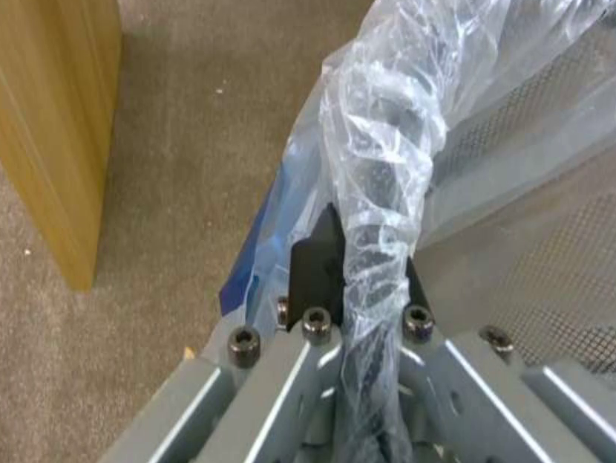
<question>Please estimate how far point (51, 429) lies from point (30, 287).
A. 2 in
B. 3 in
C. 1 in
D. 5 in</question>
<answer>D</answer>
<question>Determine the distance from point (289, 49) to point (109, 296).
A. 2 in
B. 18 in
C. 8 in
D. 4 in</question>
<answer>B</answer>
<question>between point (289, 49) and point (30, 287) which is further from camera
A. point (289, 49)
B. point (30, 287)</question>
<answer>A</answer>
